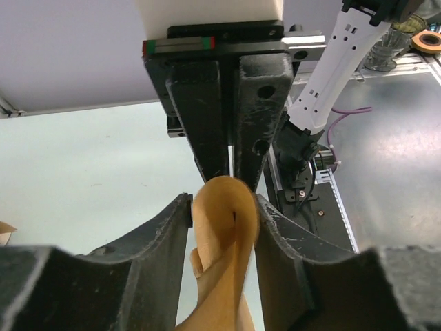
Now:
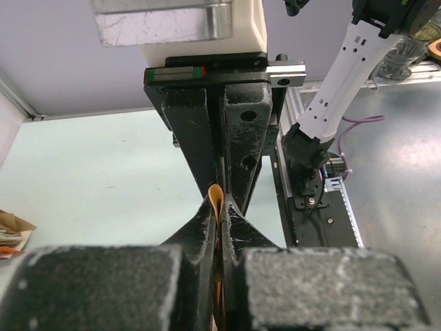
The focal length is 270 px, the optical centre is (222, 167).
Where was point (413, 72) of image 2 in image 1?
[398, 64]
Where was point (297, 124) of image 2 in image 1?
[287, 116]
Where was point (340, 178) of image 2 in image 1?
[329, 171]
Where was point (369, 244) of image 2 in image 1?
[361, 235]
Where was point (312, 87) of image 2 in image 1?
[300, 80]
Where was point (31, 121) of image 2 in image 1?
[7, 117]
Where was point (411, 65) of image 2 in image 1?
[396, 56]
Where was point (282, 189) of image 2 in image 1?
[272, 182]
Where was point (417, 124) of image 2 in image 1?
[403, 115]
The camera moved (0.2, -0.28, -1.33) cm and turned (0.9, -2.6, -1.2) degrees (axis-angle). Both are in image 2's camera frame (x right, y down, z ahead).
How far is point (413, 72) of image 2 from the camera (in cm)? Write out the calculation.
In image 1: (398, 64)
Lens distortion: small
Corrected for the turn = (398, 64) rotated by (-0.9, 2.6, 1.2) degrees = (417, 70)
Disparity in x = 417 - 413 = 4 px, too small to triangulate
Depth ≈ 77.6 cm
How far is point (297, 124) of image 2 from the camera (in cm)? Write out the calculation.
In image 1: (287, 116)
Lens distortion: small
Corrected for the turn = (287, 116) rotated by (-0.9, 2.6, 1.2) degrees = (301, 121)
Disparity in x = 301 - 297 = 4 px, too small to triangulate
Depth ≈ 50.5 cm
